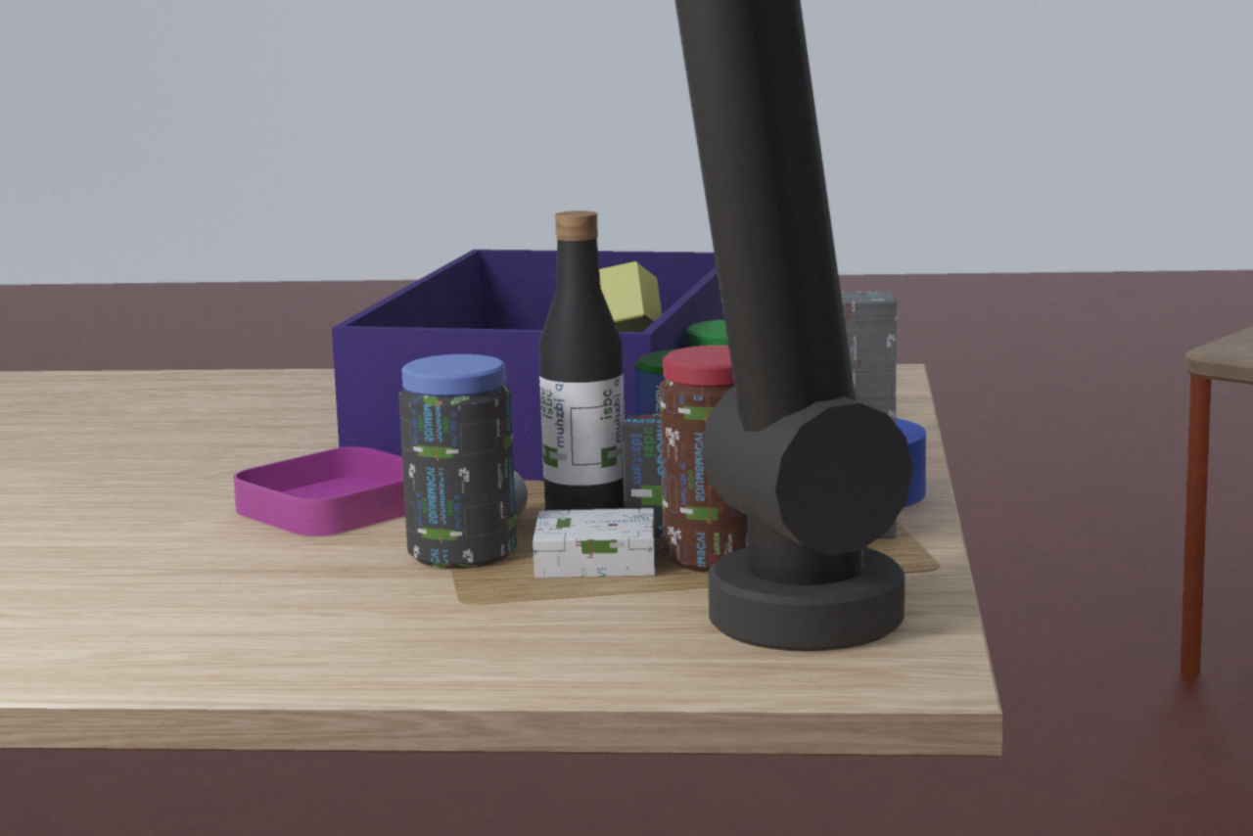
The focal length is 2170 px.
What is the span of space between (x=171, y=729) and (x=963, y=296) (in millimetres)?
4759

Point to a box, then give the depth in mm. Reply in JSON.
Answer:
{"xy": [594, 543], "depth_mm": 1469}

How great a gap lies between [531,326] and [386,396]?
372 mm

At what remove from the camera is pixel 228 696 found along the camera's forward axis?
4.191ft

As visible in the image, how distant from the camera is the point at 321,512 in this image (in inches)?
62.33

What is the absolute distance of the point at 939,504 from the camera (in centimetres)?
162.7

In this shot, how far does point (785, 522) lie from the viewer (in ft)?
4.266

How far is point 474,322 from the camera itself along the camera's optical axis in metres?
2.069

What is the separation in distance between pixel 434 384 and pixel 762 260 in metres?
0.289

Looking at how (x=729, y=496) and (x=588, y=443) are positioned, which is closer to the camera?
(x=729, y=496)

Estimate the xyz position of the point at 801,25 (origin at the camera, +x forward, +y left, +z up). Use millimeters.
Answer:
(1267, -102, 229)

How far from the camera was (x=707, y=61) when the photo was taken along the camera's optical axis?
1255mm

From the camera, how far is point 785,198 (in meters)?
1.272

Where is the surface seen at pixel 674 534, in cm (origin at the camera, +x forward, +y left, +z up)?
(148.0, -3.3, -7.9)

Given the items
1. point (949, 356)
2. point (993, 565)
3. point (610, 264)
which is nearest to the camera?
point (610, 264)

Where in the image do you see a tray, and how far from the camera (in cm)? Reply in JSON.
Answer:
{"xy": [321, 484], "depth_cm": 171.5}

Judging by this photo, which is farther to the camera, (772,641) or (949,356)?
(949,356)

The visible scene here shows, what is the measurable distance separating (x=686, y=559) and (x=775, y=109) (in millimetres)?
354

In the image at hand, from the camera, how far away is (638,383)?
1618 millimetres
